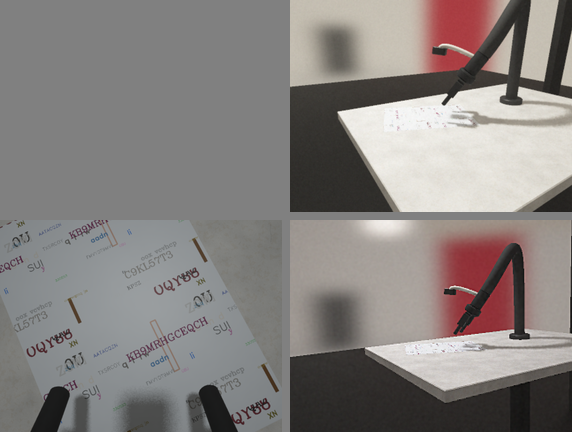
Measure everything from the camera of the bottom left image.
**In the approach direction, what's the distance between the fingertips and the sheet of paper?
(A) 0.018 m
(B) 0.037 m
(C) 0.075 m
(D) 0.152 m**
(C)

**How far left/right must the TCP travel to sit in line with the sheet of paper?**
Left: 0.003 m

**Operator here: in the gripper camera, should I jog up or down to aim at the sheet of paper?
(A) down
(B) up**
(B)

